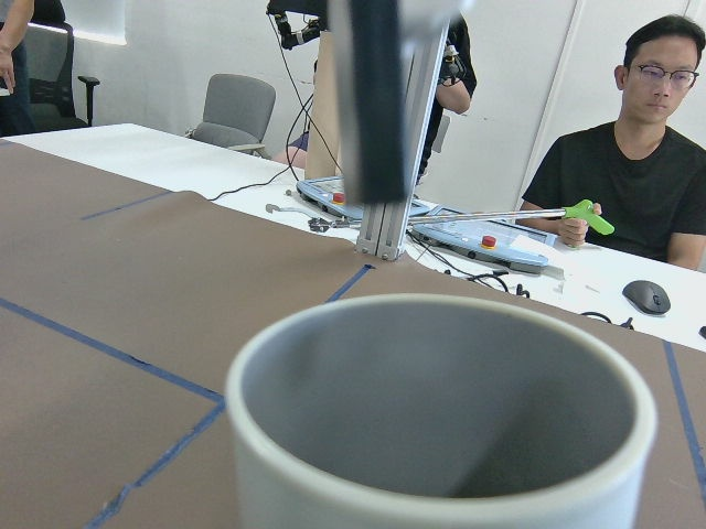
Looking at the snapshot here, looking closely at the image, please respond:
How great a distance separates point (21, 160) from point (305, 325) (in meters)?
0.976

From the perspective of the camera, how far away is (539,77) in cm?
225.9

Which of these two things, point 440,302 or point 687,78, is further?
point 687,78

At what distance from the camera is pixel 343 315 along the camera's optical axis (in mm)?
191

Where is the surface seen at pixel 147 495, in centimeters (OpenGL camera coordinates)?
(-13.9, -15.7, -34.2)

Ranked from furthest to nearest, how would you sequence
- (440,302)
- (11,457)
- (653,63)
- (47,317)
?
(653,63) → (47,317) → (11,457) → (440,302)

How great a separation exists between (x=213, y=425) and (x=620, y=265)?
3.552 ft

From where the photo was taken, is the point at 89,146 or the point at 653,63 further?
the point at 89,146

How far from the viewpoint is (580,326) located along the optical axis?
66.9 cm

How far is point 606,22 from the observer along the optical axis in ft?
6.919

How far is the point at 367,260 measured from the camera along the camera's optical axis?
2.448 feet

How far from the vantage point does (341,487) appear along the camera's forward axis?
4.77 inches

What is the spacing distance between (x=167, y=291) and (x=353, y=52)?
44.5 cm

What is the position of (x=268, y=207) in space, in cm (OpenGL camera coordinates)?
(-19.2, 12.3, -114.2)

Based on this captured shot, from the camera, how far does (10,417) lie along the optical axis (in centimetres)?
38.5

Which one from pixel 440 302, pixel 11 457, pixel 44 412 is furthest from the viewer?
pixel 44 412

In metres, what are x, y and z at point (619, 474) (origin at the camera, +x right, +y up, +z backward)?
(0.064, -0.051, -0.123)

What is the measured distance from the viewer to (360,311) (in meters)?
0.192

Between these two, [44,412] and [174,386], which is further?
[174,386]

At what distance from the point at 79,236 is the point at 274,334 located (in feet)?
2.005

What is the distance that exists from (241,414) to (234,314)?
1.447 feet

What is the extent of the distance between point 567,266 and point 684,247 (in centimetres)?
49.7

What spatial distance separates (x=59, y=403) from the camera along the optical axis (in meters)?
0.405
